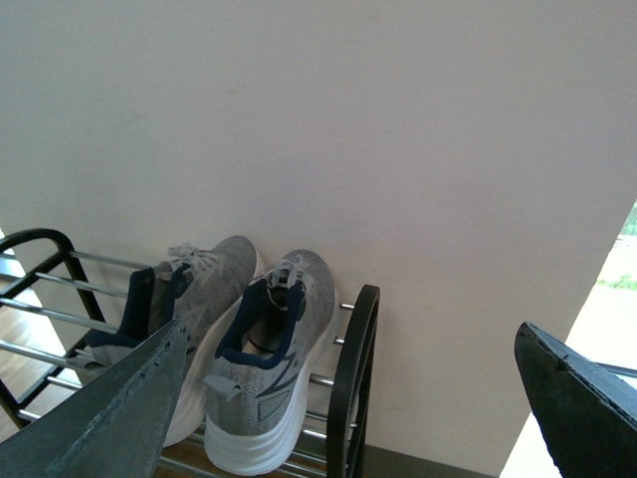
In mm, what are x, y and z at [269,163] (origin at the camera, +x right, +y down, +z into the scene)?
(-60, -97, 484)

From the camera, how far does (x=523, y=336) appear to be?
0.317 feet

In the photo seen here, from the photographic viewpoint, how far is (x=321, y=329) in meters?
0.410

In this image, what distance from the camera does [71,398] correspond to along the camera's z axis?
0.070m

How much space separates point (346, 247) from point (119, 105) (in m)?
0.339

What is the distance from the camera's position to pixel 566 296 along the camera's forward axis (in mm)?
476

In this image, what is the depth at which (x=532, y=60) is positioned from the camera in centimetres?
36.4

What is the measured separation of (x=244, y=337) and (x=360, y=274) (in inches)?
7.95

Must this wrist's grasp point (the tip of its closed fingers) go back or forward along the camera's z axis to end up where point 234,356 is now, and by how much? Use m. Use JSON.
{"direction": "forward", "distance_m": 0.208}

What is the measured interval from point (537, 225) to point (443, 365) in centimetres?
25.1

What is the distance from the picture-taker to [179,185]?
535mm

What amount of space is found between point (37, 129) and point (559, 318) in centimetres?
74.1

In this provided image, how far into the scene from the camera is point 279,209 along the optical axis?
512 mm

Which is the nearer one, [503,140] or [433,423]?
[503,140]

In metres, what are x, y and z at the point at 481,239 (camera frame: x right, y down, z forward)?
(0.191, -0.005, 0.464)

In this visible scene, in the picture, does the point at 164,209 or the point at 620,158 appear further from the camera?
the point at 164,209

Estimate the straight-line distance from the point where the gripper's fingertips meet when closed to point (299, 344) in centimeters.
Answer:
27.4

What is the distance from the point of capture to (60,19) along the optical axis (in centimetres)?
45.6

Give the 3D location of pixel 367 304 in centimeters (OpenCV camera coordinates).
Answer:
(5.3, 6.5, 42.6)

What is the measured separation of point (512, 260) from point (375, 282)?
169 millimetres

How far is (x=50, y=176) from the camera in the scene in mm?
584

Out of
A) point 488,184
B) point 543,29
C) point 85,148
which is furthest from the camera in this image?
point 85,148

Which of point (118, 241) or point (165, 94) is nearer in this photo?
point (165, 94)

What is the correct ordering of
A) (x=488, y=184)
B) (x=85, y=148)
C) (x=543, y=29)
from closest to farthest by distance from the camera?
1. (x=543, y=29)
2. (x=488, y=184)
3. (x=85, y=148)

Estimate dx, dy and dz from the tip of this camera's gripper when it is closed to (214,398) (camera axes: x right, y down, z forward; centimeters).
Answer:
(-8.8, 9.7, 20.3)

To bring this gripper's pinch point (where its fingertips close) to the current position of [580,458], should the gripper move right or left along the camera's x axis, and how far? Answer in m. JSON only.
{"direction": "right", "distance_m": 0.044}

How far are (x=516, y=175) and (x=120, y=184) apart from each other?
0.510 meters
